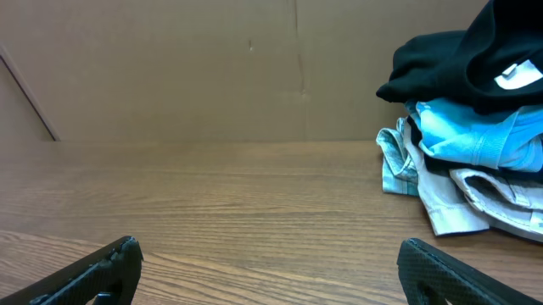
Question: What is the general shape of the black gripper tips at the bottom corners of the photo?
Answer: Tapered and wedge-like.

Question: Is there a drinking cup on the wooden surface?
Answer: No, there is not.

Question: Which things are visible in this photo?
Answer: A stack of folded fabric items, a wooden surface, a wall and two black gripper fingers.

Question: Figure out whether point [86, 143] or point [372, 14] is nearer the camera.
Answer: point [372, 14]

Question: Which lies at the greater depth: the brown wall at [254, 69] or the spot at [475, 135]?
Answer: brown wall

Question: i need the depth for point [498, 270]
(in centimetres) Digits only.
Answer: 27.9

